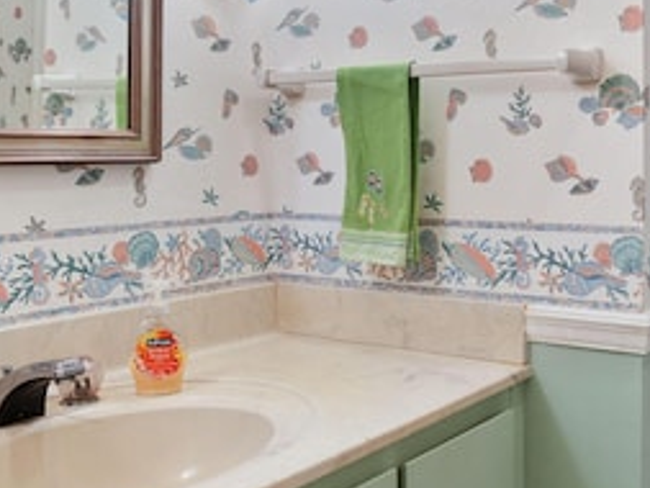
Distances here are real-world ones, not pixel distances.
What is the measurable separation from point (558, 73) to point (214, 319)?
80 cm

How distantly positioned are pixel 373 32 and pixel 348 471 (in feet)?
2.95

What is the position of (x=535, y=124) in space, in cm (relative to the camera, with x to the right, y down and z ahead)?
(37, -21, 149)

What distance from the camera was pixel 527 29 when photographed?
1.49 metres

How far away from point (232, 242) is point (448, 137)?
0.49m

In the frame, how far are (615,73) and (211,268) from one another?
0.85 m

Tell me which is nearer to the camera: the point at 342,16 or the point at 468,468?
the point at 468,468

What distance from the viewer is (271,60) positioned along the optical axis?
72.8 inches

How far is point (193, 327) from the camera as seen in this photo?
170 cm

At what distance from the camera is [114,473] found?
136cm

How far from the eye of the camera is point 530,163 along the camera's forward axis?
4.92 ft

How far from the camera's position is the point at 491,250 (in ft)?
5.11

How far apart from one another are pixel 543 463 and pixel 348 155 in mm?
669

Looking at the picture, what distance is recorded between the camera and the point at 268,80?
5.84ft

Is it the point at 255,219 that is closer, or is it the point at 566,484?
the point at 566,484

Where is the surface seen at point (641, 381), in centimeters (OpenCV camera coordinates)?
(52, 23, 138)

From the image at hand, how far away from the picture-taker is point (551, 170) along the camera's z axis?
1.48 meters

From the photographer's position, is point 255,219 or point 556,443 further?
point 255,219

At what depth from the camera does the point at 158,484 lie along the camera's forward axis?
137 cm

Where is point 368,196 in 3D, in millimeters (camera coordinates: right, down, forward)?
(87, -90, 1637)

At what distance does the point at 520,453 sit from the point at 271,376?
0.45 metres
